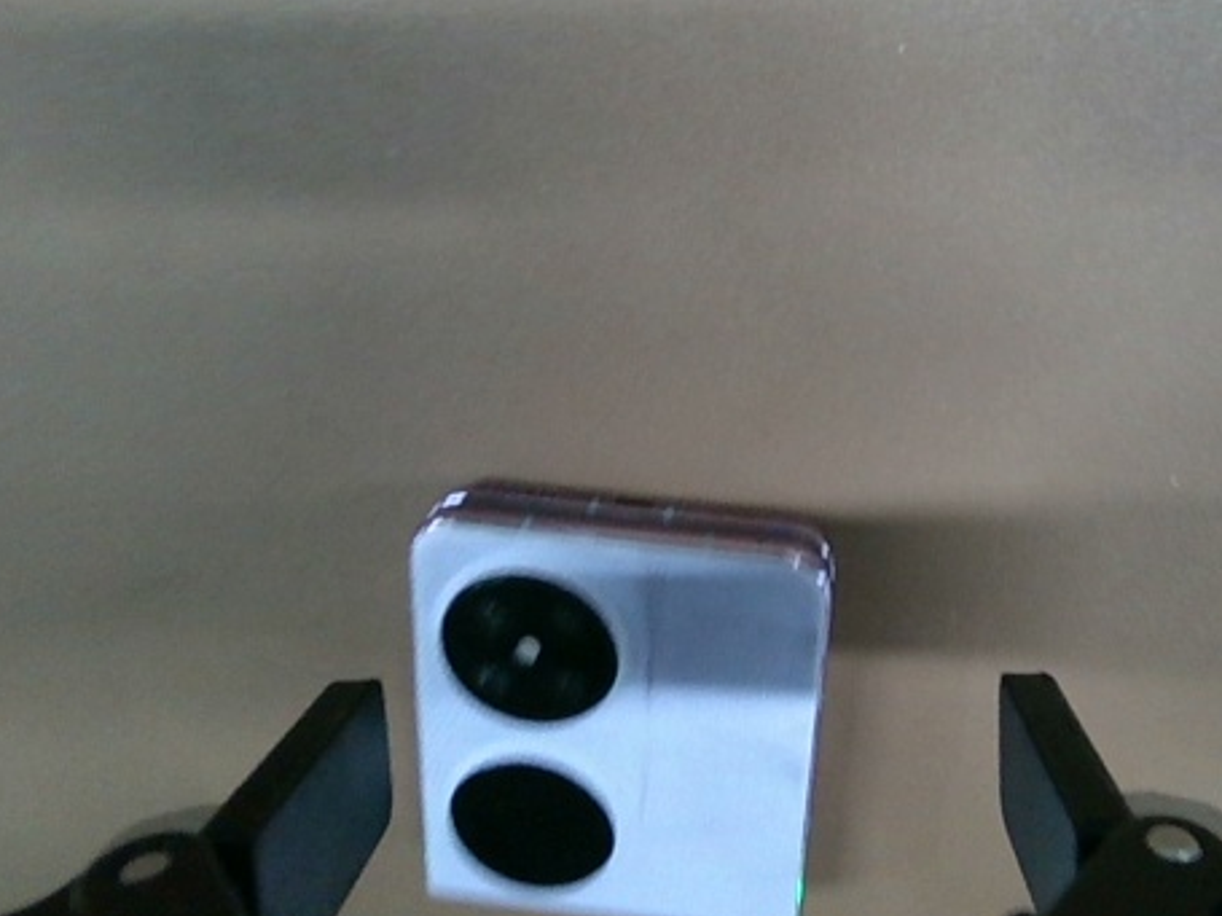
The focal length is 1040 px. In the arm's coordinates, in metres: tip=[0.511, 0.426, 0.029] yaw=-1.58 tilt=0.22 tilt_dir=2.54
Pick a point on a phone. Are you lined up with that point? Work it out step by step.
Phone: at (624, 648)
Where the gripper would land: (710, 640)
Error right in the picture ~ -0.015 m
Error up in the picture ~ -0.002 m
Picture right, in the arm's axes = (cos(yaw), sin(yaw)) = (cos(-1.58), sin(-1.58)) = (-0.009, -1.000)
Picture up, in the arm's axes = (-sin(yaw), cos(yaw)) = (1.000, -0.009)
Move = error right * picture right + error up * picture up = -0.015 * (-0.009, -1.000) + (-0.002) * (1.000, -0.009) = (-0.002, 0.015) m
New position = tip + move = (0.511, 0.426) + (-0.002, 0.015) = (0.509, 0.441) m
Distance to move = sqrt((-0.002)**2 + 0.015**2) = 0.015 m
Lined up (within 0.02 m)? 0.015 < 0.02, so yes
